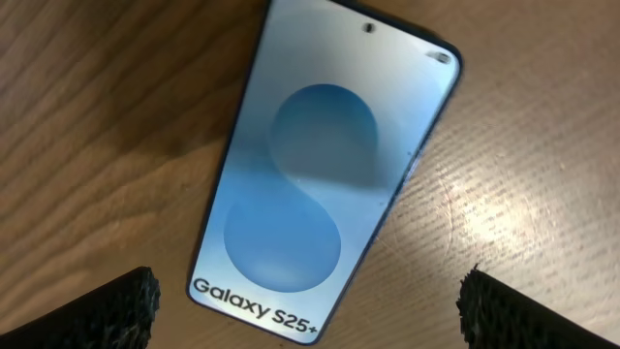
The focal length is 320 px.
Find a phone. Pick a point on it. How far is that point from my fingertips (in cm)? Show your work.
Where the fingertips would meet: at (309, 286), depth: about 9.5 cm
Phone: at (354, 77), depth: about 11.9 cm
Forward = object depth - fingertip depth = 11.9 - 9.5 = 2.4 cm
Right of the fingertips: about 1.7 cm
Down from the fingertips: about -7.1 cm
Distance = sqrt(forward^2 + right^2 + down^2) = sqrt(2.4^2 + 1.7^2 + (-7.1)^2) = 7.7 cm
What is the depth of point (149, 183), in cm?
15.4
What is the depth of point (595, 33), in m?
0.11
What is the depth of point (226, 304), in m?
0.17
